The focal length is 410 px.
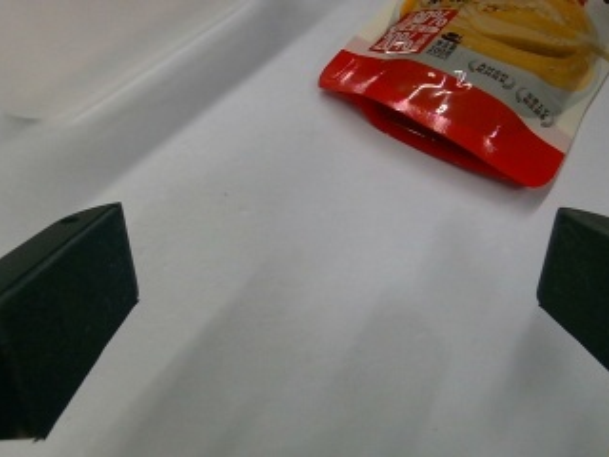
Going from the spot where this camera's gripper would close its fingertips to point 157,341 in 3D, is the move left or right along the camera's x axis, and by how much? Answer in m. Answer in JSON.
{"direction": "left", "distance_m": 0.055}

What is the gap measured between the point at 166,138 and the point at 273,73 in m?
0.053

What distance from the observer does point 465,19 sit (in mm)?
152

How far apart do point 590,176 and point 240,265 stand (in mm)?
125

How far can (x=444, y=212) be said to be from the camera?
0.457 ft

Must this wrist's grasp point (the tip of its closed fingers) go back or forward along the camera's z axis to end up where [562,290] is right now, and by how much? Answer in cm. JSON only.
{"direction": "back", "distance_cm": 3.3}

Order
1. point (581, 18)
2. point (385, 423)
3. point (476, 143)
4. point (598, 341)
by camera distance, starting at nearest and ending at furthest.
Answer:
1. point (598, 341)
2. point (385, 423)
3. point (476, 143)
4. point (581, 18)

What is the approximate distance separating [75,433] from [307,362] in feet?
0.217

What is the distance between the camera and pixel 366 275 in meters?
0.130

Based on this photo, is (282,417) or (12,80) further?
(12,80)

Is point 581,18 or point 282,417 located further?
point 581,18

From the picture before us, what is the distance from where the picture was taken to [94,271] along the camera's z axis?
76 millimetres

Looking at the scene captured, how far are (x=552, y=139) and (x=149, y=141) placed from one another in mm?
146

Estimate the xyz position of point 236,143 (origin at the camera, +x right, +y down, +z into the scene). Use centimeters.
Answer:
(-2.6, -3.2, 15.8)

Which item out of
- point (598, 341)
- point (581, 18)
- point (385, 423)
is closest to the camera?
point (598, 341)

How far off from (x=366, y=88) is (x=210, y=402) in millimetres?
115

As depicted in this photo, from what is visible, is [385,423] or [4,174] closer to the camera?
[385,423]

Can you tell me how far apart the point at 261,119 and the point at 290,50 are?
4.1 cm

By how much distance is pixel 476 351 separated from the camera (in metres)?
0.117

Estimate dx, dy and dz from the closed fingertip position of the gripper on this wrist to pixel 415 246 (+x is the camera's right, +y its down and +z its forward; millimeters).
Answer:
(25, 4, 22)

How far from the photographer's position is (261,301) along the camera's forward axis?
0.128 meters

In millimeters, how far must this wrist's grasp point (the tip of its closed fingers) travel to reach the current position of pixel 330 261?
23

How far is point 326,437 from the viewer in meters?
0.109

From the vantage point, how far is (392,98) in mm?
141

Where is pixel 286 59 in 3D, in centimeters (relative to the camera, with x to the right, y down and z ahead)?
(-0.8, -7.3, 17.9)

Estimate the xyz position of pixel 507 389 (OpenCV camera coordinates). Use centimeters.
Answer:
(5.5, 4.4, 11.2)

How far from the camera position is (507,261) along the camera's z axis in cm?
13.0
